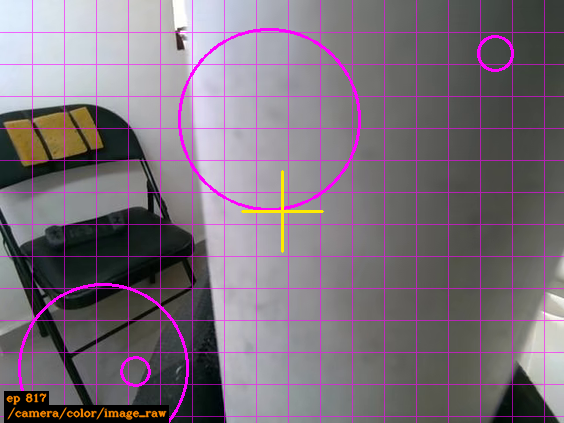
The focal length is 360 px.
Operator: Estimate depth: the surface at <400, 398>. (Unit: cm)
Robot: I'd estimate 6.4 centimetres.
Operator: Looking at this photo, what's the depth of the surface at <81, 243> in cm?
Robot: I'd say 93.3 centimetres.
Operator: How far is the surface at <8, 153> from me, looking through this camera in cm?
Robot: Estimated at 86.5 centimetres.
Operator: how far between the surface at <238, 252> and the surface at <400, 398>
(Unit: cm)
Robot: About 4.0 centimetres apart.
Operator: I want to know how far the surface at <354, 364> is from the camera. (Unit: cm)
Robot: 6.2 centimetres, roughly.
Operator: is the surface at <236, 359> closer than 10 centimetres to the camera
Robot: yes
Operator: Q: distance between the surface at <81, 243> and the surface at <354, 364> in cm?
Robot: They're about 103.0 centimetres apart.
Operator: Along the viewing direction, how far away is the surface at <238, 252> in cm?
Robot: About 6.2 centimetres.
